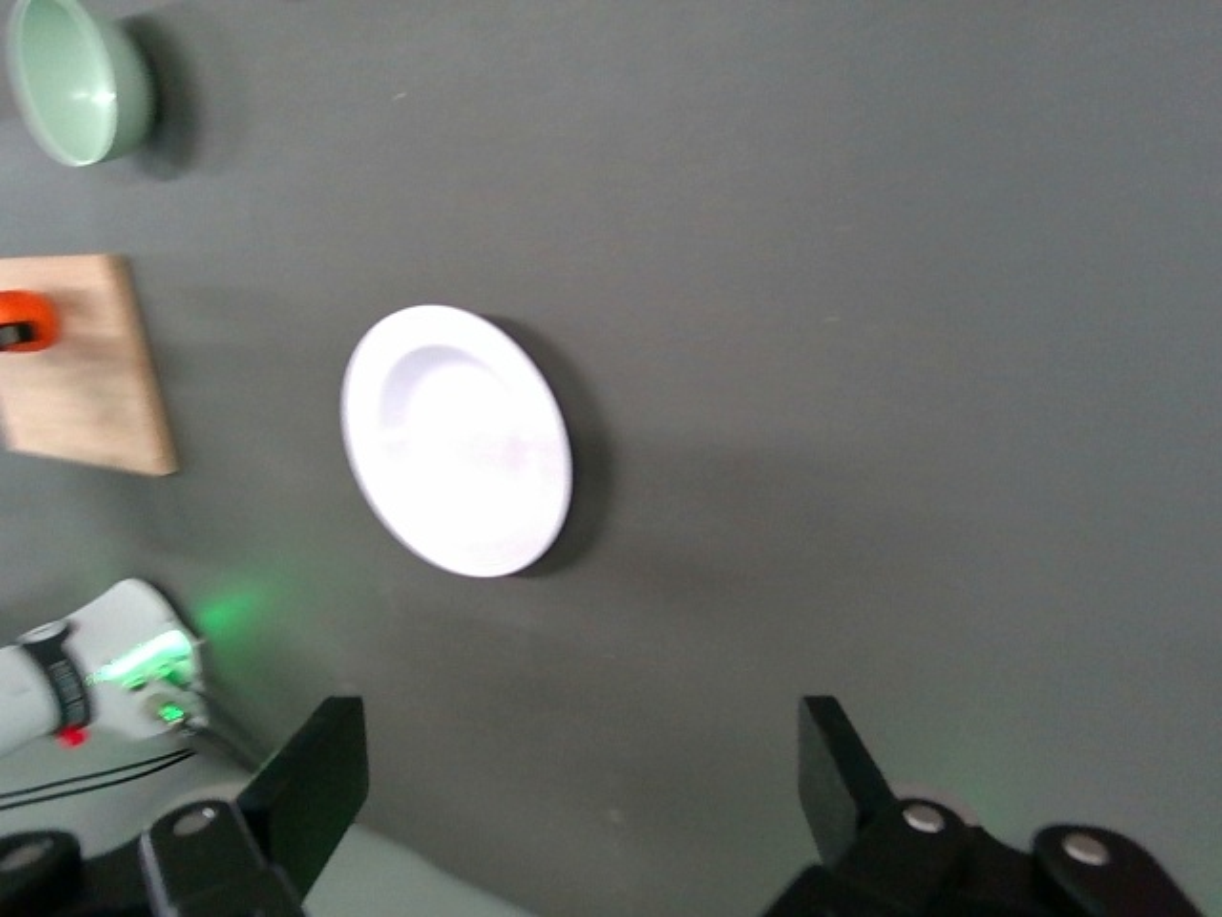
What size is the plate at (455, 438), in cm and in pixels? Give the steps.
Real size ≈ 21.9 cm
Edges: (393, 313), (520, 568)
Size in pixels = √((520 − 393)² + (568 − 313)²) = 285 px
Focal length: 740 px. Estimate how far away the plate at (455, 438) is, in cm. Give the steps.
Depth = focal length × real size ÷ size in pixels = 740 × 21.9 ÷ 285 = 56.9 cm
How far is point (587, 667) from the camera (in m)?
0.62
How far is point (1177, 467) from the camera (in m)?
0.38
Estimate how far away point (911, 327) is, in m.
0.42
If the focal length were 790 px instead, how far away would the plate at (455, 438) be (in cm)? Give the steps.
Depth = focal length × real size ÷ size in pixels = 790 × 21.9 ÷ 285 = 60.7 cm
